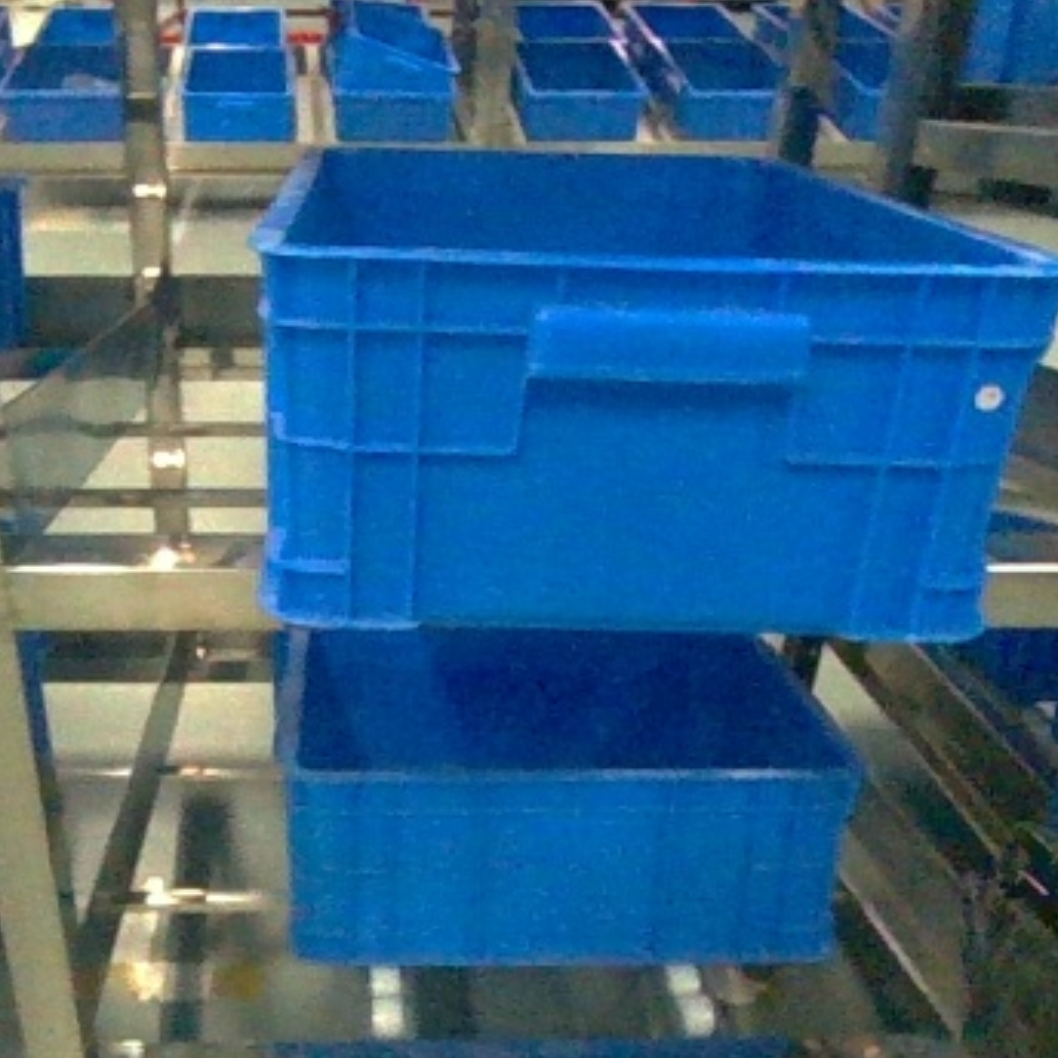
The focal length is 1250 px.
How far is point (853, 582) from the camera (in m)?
0.522
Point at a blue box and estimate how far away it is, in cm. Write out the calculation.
Location: (512, 795)
Opposite edges: (290, 798), (853, 798)
Apparent span = 853 - 290 = 563 px
Actual span ≈ 40.1 cm
Distance from the camera = focal length * actual span / apparent span = 1250 * 40.1 / 563 = 89.0 cm
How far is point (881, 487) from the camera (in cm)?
50.1
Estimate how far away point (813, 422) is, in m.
0.490
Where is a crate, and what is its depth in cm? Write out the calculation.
Location: (736, 361)
Opposite edges: (268, 385), (1018, 402)
Apparent span = sqrt((1018 - 268)^2 + (402 - 385)^2) = 750 px
Actual span ≈ 29.8 cm
Distance from the camera = focal length * actual span / apparent span = 1250 * 29.8 / 750 = 49.7 cm
